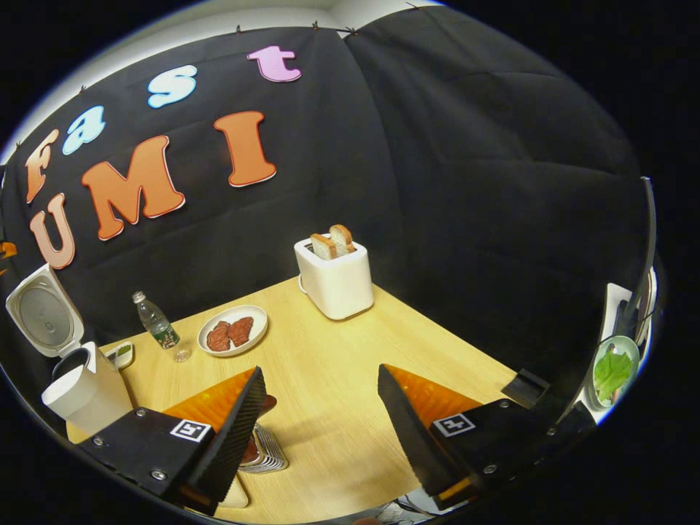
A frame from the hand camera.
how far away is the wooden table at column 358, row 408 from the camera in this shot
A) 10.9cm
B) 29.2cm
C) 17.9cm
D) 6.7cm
B

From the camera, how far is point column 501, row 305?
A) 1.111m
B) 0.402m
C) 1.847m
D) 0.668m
D

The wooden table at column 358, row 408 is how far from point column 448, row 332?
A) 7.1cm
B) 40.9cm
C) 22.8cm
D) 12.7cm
C

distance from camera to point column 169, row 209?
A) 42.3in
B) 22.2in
B

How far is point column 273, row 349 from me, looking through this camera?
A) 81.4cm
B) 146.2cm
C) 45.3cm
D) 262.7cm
C

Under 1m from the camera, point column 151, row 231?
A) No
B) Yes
B

